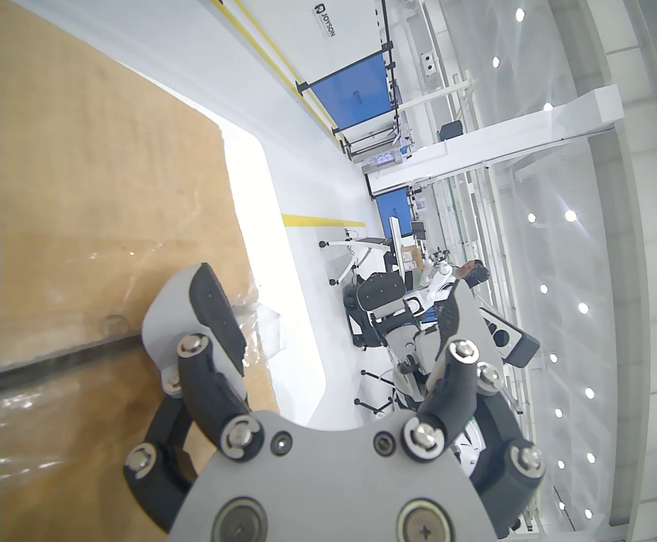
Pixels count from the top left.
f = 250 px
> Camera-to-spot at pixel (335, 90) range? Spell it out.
three hundred nine centimetres
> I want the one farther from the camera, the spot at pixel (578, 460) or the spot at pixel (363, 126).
the spot at pixel (578, 460)
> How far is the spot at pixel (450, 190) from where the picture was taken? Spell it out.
seven hundred eighty-three centimetres
